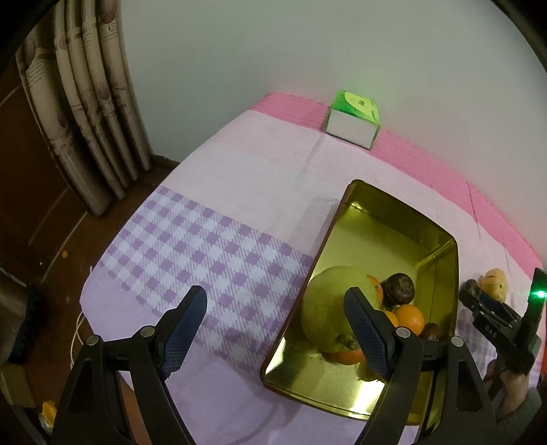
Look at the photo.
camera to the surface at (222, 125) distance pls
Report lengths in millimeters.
617 millimetres.
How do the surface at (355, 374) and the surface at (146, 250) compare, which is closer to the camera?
The surface at (355, 374).
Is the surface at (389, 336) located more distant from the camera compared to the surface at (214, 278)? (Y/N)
N.
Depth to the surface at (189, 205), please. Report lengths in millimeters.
246 millimetres.
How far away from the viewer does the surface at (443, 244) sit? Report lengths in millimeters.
222 millimetres.
